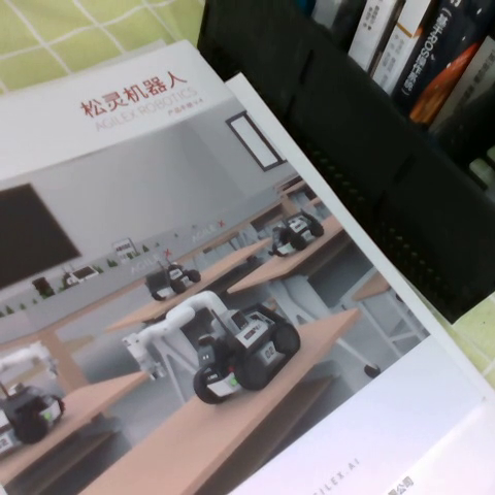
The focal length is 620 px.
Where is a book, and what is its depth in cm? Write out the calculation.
Location: (406, 33)
Endpoints: (390, 37), (414, 48)
Size in the image = sqrt((414 - 390)**2 + (48 - 37)**2) = 26 px
Actual size ~ 1.5 cm
Depth = focal length * actual size / size in the image = 620 * 1.5 / 26 = 35.8 cm
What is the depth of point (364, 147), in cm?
35.7
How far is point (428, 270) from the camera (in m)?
0.374
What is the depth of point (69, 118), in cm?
35.3
